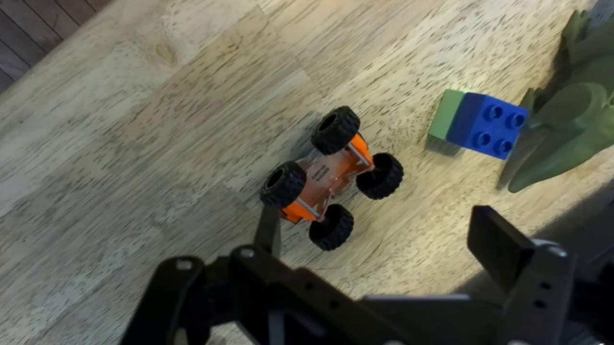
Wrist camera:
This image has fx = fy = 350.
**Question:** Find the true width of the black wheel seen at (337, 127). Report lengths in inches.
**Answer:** 1.0 inches or so.

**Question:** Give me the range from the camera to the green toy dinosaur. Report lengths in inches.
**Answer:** Approximately 8.4 inches.

